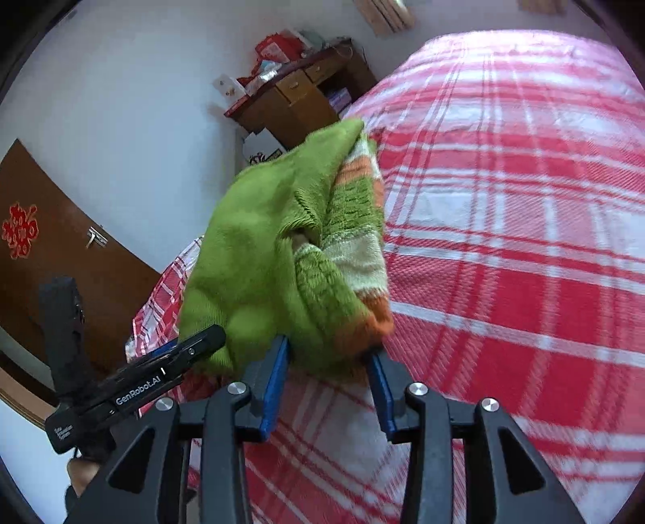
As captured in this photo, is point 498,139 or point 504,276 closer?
point 504,276

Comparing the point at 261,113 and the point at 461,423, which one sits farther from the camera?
the point at 261,113

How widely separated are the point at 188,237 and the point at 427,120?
1679mm

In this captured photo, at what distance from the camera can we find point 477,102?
189 millimetres

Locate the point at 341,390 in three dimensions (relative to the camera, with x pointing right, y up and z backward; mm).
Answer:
(9, -63, -128)

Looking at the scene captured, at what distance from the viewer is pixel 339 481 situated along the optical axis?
0.335ft

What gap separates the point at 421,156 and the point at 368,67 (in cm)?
227.8

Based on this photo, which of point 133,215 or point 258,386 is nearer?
point 258,386

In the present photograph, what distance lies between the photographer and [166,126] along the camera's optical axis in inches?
47.57

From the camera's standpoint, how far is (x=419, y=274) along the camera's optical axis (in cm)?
13.4

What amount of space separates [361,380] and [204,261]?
0.158 m

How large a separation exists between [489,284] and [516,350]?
0.120ft

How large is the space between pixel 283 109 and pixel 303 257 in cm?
157.0

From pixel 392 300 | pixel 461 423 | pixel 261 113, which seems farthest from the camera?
pixel 261 113

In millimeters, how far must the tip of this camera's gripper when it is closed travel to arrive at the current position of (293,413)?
57

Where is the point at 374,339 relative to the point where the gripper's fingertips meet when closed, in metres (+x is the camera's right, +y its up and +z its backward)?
(0.021, 0.009, 0.023)

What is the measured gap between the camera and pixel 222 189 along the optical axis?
1.617 metres

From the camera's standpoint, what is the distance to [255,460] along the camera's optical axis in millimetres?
143

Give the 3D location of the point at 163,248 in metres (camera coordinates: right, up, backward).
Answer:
(-1.082, 0.192, -1.402)

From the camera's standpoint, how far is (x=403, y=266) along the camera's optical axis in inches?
5.61

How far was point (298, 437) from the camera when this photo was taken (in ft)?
0.433

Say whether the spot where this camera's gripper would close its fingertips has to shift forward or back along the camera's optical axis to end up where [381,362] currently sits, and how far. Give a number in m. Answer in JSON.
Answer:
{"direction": "back", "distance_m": 0.034}

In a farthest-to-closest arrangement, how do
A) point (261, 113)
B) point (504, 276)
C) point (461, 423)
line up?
point (261, 113)
point (504, 276)
point (461, 423)

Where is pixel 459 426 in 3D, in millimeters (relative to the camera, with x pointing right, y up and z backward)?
(45, -50, -63)

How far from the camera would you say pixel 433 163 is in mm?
175

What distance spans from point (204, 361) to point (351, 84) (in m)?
2.201

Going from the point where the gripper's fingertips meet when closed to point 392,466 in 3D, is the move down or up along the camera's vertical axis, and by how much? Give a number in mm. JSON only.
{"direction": "down", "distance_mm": 55}
